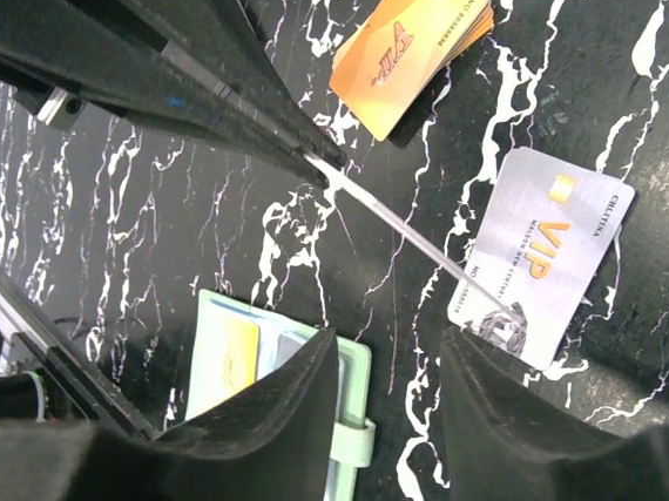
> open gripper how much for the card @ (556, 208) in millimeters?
~55mm.
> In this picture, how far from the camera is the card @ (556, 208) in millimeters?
~217mm.
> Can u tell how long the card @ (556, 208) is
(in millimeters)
~86mm.
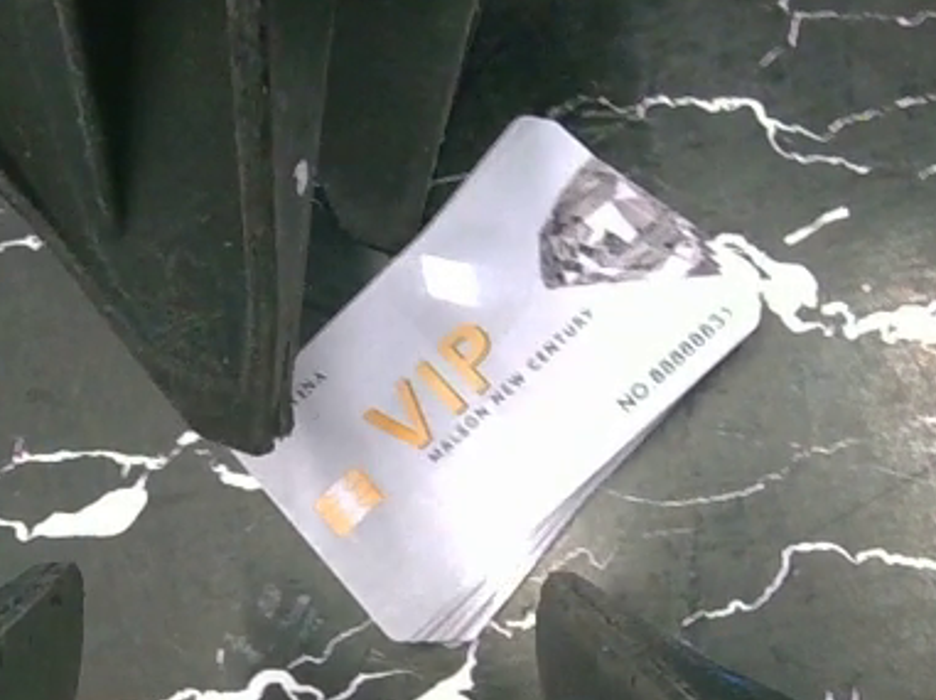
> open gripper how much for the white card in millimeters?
~55mm.
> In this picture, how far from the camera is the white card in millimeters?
~192mm.
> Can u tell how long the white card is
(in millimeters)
~87mm.
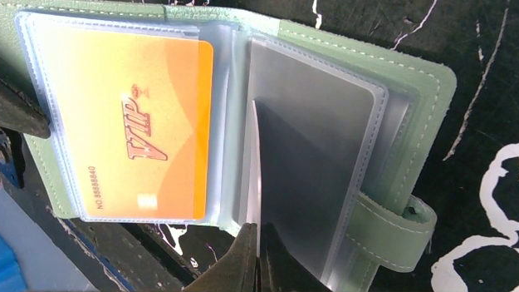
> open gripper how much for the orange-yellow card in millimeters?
~57mm.
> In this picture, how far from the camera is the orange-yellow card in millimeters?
~127mm.
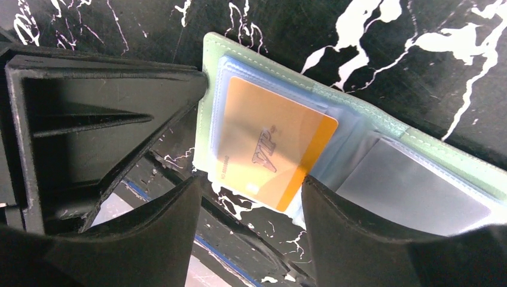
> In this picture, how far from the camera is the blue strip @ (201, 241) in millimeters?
~299mm.
